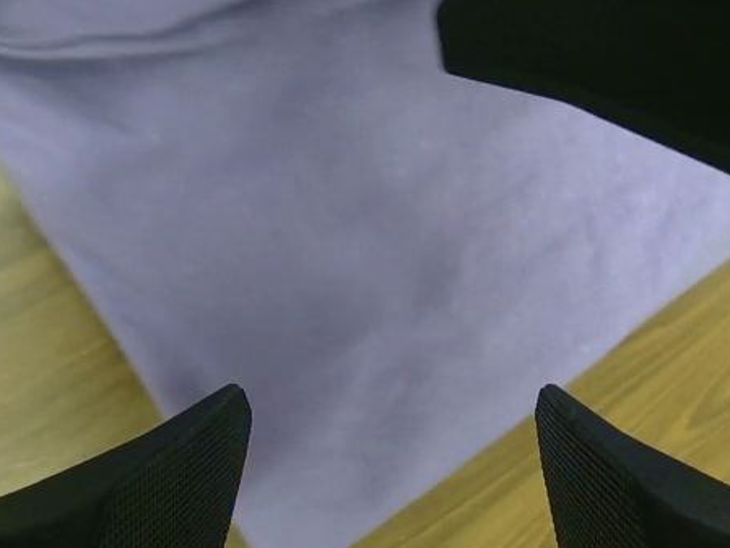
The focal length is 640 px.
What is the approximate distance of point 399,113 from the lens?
0.187 meters

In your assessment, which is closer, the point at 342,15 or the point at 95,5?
the point at 95,5

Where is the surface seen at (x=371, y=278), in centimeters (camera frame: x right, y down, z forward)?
(0.2, 0.2, 19.5)

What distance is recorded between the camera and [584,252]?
8.67 inches

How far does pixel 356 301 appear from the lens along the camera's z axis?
7.68 inches

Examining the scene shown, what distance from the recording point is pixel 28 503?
0.083 metres

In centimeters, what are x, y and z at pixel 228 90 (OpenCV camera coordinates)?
(-3.5, -4.7, 16.9)

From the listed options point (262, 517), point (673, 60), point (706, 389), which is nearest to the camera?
point (673, 60)

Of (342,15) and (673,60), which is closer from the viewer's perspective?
(673,60)

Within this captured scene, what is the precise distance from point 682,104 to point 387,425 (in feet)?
0.475

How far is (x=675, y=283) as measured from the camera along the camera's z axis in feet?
0.780

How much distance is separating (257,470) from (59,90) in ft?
0.375

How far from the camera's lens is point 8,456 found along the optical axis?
17.2 cm

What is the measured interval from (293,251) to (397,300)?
3.7 centimetres

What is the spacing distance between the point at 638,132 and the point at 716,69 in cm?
1.3

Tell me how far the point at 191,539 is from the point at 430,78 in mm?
137

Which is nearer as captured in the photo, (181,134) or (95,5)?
(95,5)

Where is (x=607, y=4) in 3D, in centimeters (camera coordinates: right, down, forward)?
(3.4, -3.8, 9.0)

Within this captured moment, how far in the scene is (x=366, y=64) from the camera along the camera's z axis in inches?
7.10

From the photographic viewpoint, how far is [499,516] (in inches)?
9.35

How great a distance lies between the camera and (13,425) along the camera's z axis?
17.1 centimetres

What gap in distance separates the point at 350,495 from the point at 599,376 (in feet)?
0.356

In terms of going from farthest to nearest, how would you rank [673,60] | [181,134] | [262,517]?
[262,517], [181,134], [673,60]
